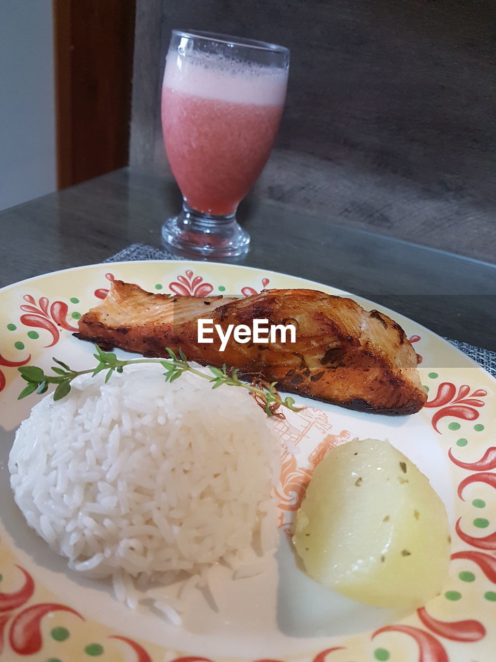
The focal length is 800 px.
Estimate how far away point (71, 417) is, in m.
0.31
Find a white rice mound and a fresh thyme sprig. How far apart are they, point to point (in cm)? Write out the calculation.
White rice mound: at (148, 479), depth ~ 29.9 cm
Fresh thyme sprig: at (170, 375), depth ~ 32.4 cm
Gap across the image ~ 3.8 cm
Depth gap = 32.4 - 29.9 = 2.5 cm
Straight-line distance = sqrt(gap across the image**2 + depth gap**2) = sqrt(3.8**2 + 2.5**2) = 4.5 cm
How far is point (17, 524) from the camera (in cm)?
29.3
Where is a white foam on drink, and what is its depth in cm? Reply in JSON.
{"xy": [226, 79], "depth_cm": 45.3}
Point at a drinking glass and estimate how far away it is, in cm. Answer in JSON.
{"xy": [217, 133], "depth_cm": 46.9}
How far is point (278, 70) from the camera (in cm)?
47.1
